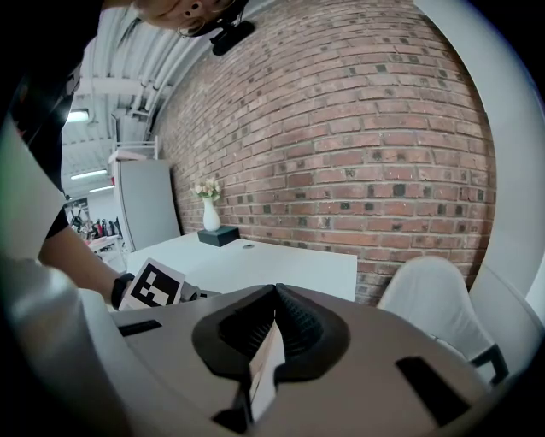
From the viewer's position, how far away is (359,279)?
0.47 m

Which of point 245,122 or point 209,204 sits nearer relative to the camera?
point 245,122

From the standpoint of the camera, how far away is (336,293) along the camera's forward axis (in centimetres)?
28.2

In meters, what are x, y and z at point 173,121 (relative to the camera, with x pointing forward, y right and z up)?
(1.085, -1.147, 1.120)

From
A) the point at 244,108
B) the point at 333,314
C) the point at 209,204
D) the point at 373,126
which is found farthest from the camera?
the point at 209,204

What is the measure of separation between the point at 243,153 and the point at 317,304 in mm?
724

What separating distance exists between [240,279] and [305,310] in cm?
38.6

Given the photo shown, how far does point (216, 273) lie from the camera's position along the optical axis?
1.457 ft

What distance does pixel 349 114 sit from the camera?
0.35 metres

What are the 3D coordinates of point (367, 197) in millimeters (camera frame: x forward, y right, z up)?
(396, 339, 74)

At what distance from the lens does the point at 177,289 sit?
0.474 ft

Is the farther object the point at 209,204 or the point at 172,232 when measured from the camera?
the point at 172,232

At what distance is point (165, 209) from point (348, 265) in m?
1.60

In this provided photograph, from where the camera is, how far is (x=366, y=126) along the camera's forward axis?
0.34 metres

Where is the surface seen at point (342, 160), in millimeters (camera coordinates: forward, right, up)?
(414, 253, 213)

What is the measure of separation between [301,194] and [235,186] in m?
0.40

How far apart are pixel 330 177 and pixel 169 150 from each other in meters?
1.80

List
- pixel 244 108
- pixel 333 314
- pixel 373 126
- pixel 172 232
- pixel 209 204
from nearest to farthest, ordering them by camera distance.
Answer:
pixel 333 314 → pixel 373 126 → pixel 244 108 → pixel 209 204 → pixel 172 232

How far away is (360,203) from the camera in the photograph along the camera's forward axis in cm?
41.5

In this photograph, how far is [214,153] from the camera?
30.51 inches

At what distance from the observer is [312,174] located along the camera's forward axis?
486 mm

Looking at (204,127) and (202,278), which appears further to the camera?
(204,127)

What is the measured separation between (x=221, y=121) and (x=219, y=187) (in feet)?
1.41
